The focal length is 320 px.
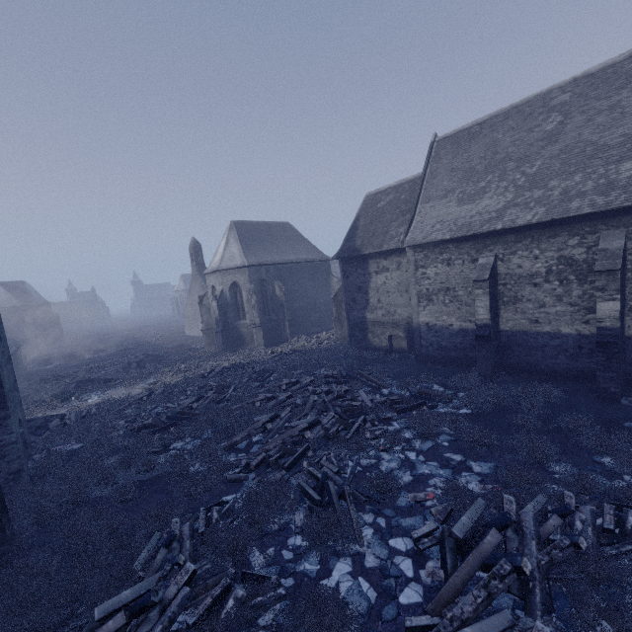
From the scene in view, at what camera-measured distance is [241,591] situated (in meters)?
5.53

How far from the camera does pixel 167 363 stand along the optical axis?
26953 millimetres

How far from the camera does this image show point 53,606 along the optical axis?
5.69m

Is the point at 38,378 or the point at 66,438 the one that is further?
the point at 38,378

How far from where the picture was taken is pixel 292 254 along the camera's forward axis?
31.8 metres

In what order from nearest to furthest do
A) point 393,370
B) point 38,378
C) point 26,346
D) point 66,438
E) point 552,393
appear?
point 552,393 < point 66,438 < point 393,370 < point 38,378 < point 26,346

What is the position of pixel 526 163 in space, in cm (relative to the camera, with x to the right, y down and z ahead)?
(966, -699, 1448)

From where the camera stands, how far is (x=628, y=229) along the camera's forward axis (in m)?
11.2

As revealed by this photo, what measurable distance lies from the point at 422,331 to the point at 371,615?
1460 centimetres

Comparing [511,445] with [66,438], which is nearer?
[511,445]

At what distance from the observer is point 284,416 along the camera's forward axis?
1271cm

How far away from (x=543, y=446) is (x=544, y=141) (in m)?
13.3

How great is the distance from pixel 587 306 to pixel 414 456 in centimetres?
945

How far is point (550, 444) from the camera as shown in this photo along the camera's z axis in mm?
8711

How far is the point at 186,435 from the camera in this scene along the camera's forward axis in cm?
1284

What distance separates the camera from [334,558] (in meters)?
6.41

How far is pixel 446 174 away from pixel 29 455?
2353 cm

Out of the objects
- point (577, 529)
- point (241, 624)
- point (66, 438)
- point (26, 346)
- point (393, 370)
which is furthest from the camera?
point (26, 346)

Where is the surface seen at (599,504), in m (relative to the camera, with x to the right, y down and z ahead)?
(6.29, 4.16, 7.00)

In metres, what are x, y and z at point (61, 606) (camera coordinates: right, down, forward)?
(-4.78, 5.46, 5.94)

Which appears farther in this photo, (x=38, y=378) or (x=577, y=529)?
(x=38, y=378)

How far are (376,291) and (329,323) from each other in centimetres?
1342

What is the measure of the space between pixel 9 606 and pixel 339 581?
21.0ft
